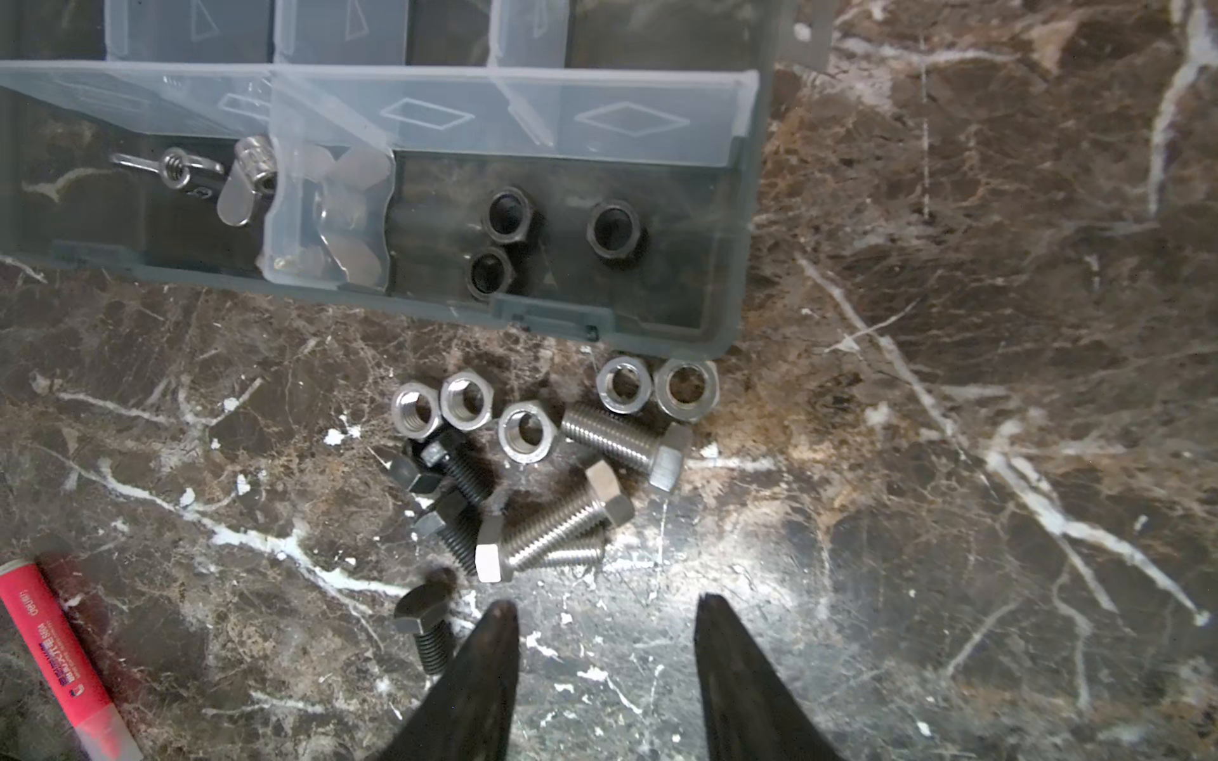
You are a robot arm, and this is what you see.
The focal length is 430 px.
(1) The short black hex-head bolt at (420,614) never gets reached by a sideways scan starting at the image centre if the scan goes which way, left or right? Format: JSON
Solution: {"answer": "right"}
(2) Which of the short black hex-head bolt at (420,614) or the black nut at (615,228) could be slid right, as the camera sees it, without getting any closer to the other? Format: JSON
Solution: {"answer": "the black nut"}
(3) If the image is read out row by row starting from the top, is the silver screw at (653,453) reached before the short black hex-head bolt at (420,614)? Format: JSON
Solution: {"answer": "yes"}
